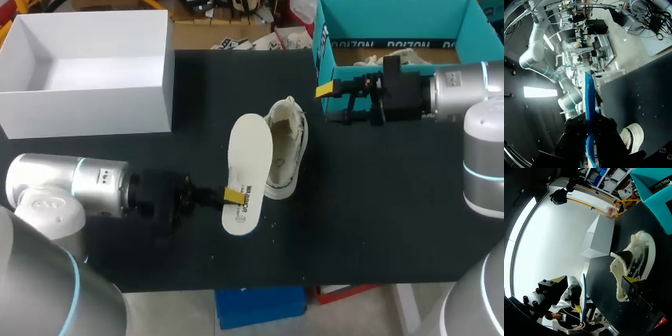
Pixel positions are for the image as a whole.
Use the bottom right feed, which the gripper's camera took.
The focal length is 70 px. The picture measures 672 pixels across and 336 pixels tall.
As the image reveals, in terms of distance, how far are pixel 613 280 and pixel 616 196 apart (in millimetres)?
2521

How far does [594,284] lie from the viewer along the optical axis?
54.5 centimetres

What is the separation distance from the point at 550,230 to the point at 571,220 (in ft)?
1.859

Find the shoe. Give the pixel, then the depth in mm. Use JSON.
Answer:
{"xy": [633, 261], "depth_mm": 165}

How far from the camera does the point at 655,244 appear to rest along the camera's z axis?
0.573 feet

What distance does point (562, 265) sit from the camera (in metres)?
1.552

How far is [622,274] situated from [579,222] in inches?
68.95

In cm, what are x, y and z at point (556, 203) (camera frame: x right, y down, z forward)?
(-68.8, -100.0, 121.6)

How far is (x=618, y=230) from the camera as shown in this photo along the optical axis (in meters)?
0.459

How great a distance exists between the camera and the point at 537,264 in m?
1.387

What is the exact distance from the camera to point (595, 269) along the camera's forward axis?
635 mm

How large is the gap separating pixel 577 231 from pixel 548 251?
82.0cm

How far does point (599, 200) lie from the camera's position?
5.769 ft

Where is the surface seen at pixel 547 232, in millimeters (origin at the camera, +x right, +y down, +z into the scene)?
(-953, -448, 1520)

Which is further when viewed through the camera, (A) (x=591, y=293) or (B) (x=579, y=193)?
(B) (x=579, y=193)

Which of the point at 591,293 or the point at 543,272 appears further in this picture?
the point at 543,272

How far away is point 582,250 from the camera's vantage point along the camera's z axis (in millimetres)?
826

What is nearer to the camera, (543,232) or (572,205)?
(543,232)
